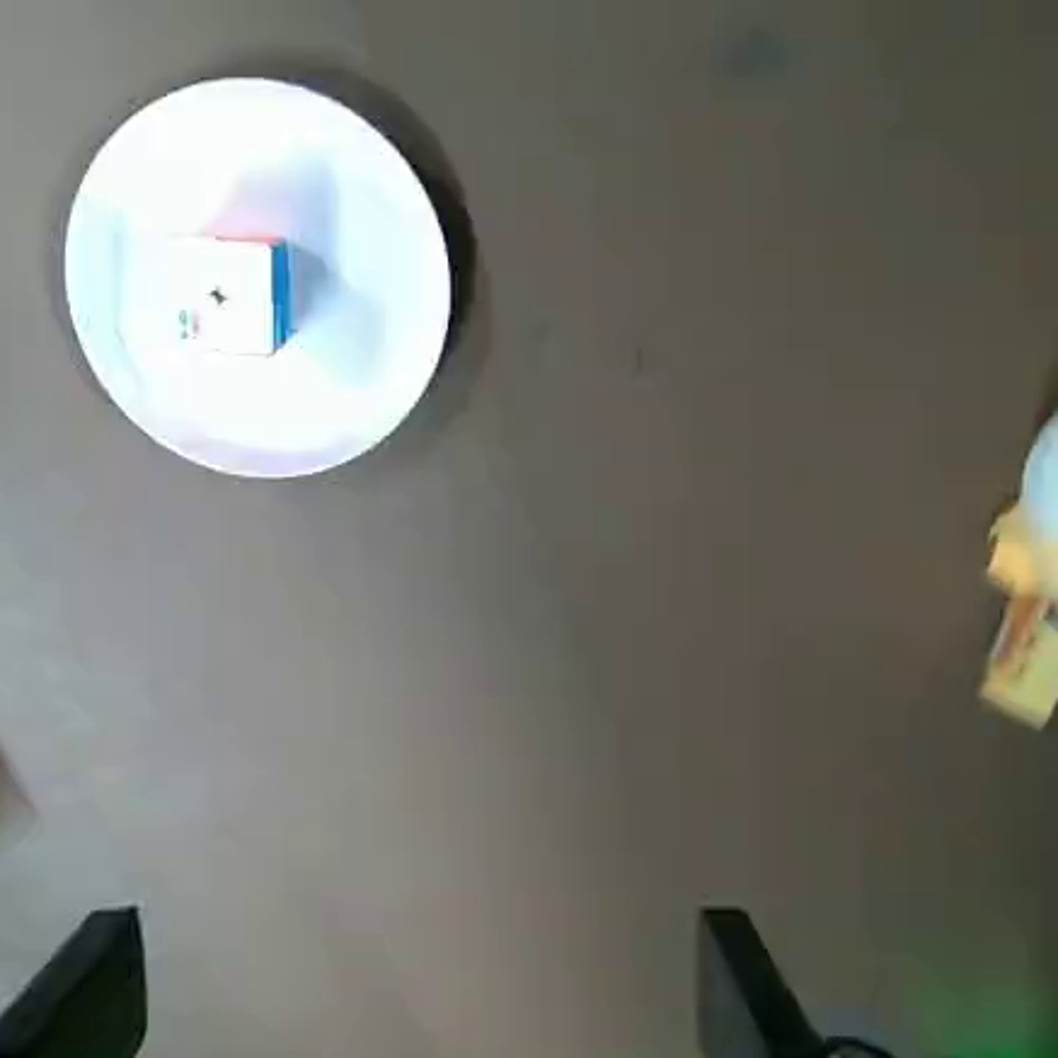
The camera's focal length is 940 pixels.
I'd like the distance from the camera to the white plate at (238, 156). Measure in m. 0.438 m
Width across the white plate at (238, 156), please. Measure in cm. 18.5 cm
